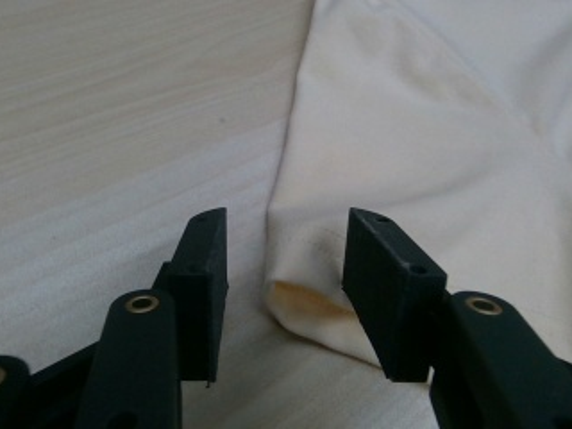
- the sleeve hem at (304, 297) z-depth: 0.121 metres
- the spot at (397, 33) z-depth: 0.200 metres
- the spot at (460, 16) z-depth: 0.219 metres
